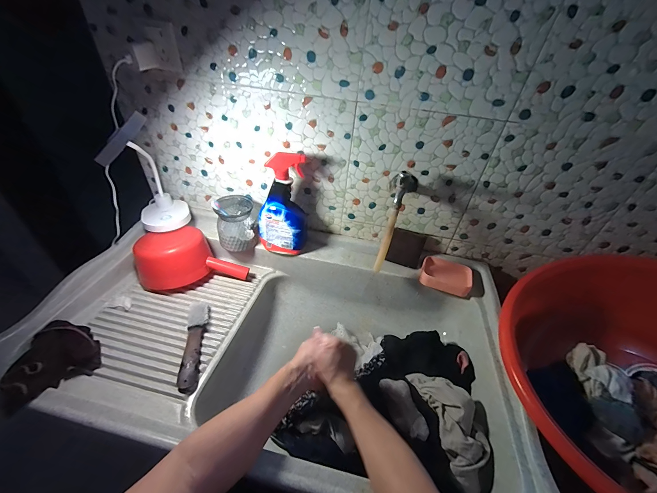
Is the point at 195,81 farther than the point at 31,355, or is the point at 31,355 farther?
the point at 195,81

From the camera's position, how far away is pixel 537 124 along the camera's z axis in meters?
0.534

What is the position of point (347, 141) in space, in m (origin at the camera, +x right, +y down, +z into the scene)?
(0.045, -0.241, 0.636)

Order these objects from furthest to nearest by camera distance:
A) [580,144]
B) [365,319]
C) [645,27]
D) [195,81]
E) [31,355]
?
1. [365,319]
2. [195,81]
3. [580,144]
4. [31,355]
5. [645,27]

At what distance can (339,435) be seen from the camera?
0.553 meters

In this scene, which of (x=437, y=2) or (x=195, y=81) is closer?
(x=437, y=2)

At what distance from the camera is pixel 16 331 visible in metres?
0.531

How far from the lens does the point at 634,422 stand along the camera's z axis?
1.597ft

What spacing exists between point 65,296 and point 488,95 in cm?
96.3

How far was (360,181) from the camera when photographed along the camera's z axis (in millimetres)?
689

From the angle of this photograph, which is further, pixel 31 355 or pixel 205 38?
pixel 205 38

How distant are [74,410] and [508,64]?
0.936 m

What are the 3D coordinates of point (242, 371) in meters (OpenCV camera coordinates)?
(-0.205, 0.295, 0.654)

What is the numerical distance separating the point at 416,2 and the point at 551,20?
0.214 m

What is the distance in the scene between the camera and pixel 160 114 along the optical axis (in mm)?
684

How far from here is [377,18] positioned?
1.593 ft

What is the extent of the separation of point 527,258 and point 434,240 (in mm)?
244

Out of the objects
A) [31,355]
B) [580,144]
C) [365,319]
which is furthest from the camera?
[365,319]

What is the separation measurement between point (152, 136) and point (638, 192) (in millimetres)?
1132

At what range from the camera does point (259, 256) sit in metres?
0.798

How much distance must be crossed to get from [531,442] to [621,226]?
522 mm

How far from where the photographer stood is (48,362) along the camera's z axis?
483 millimetres

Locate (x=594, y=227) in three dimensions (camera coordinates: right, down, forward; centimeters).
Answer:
(61.3, -4.4, 63.6)
